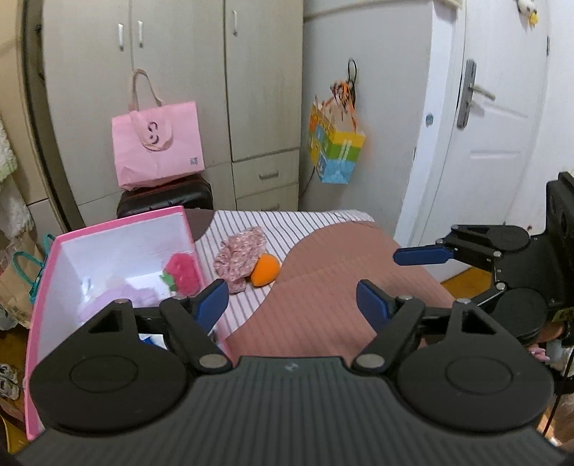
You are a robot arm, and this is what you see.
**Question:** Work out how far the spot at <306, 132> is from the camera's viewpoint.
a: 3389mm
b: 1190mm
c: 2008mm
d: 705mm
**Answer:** b

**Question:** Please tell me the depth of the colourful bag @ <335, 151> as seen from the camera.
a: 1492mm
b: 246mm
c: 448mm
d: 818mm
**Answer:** d

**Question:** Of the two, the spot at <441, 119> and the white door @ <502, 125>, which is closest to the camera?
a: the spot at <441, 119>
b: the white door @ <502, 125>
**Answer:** a

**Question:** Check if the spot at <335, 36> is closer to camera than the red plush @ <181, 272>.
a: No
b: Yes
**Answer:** a

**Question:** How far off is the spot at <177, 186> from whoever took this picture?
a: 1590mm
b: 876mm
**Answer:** b

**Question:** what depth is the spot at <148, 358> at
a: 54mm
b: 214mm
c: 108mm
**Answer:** a

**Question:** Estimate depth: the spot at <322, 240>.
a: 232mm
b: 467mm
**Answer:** b

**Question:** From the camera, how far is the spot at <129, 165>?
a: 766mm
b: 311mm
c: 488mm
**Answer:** a

